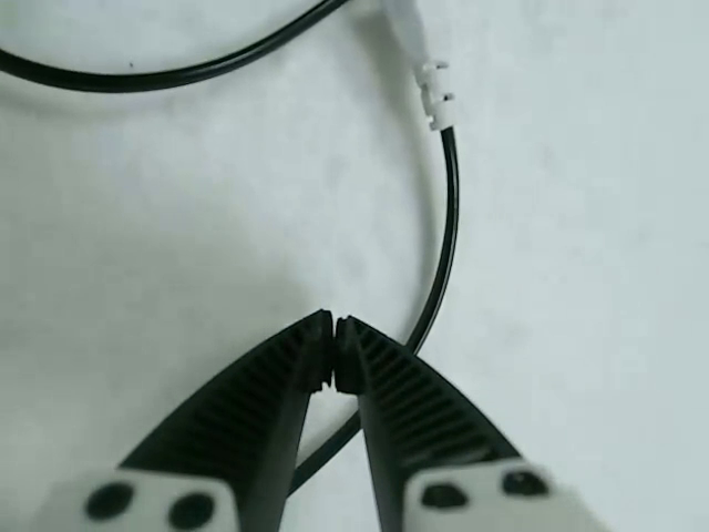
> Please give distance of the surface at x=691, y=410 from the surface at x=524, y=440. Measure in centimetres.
5.9
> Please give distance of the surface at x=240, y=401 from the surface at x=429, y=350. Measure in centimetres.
6.5
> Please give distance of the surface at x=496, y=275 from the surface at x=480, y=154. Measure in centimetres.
3.5
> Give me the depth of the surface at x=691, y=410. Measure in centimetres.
16.2
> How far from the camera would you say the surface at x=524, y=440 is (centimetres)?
15.2
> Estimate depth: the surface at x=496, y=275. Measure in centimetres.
14.6
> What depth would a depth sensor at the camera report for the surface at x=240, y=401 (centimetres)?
9.6
